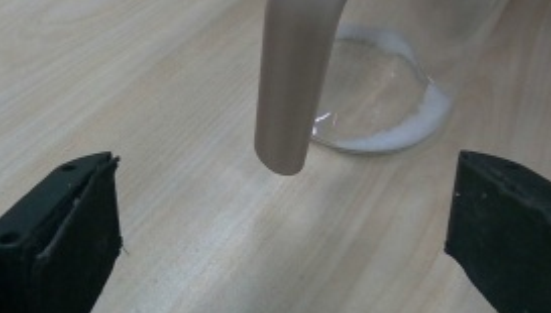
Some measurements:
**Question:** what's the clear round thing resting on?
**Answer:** the wood-grain surface

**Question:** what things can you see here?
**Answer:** there's a beige rod-shaped thing, a clear round object with a whitish rim, a wood-grain surface and two dark gripper fingers.

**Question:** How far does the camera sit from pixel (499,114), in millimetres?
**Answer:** 199mm

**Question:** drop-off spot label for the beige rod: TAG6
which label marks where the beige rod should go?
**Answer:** the beige rod should go to TAG6.

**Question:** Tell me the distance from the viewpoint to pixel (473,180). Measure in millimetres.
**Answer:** 90mm

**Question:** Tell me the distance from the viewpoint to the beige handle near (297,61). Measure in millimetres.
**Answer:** 112mm

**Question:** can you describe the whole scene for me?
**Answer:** two dark gripper fingers reach in from the left and right over a light wood-grain surface. a smooth beige rod with a rounded end comes down from the top of the view, and a clear round object with a whitish rim is behind it.

